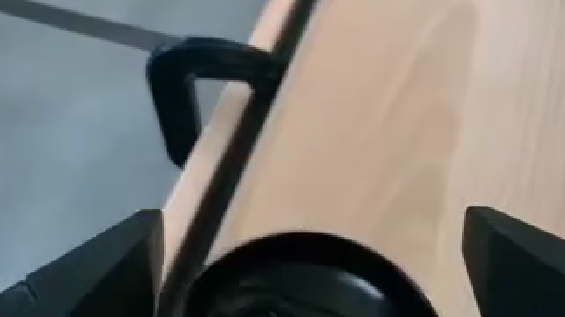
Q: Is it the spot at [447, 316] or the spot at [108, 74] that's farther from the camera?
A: The spot at [108, 74].
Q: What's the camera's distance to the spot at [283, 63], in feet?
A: About 1.1ft.
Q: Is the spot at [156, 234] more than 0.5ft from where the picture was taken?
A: No.
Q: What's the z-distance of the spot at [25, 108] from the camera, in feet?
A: About 4.7ft.
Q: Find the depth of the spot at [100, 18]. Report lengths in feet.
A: About 5.2ft.
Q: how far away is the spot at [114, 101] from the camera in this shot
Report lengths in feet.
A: About 4.7ft.
